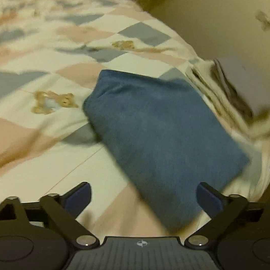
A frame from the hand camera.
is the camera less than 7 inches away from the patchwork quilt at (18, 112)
No.

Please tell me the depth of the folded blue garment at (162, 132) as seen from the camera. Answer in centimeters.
About 27.5 centimeters.

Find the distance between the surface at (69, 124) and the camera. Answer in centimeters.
About 26.3 centimeters.

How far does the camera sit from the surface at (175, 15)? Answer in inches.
About 69.0 inches.

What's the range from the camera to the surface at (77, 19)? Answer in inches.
About 22.4 inches.

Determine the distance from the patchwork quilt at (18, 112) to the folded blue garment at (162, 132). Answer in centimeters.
About 21.4 centimeters.

